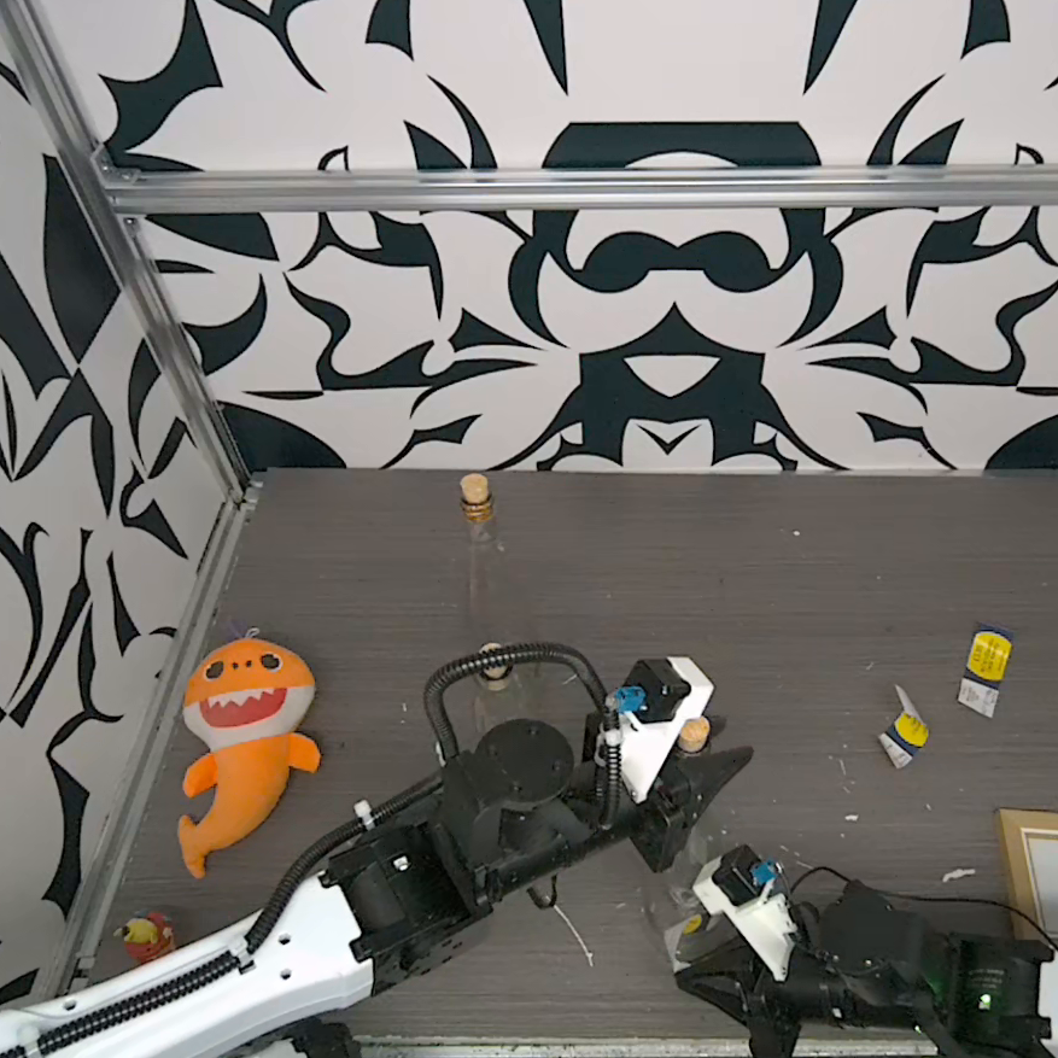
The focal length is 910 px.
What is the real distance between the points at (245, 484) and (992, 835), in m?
1.026
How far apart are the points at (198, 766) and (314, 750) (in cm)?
11.0
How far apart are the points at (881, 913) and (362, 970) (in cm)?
32.9
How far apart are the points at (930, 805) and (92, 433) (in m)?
0.948
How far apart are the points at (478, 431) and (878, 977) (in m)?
0.845
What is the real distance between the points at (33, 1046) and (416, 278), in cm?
83.7
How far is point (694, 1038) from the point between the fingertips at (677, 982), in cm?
9.7
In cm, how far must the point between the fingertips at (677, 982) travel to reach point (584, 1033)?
12.6
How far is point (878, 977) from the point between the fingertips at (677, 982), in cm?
20.9
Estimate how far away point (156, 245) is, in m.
0.997
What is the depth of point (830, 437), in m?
1.232
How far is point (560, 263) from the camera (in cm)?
103.1
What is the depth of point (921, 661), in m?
1.047
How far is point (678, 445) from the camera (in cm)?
123.5
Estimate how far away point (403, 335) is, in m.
1.106
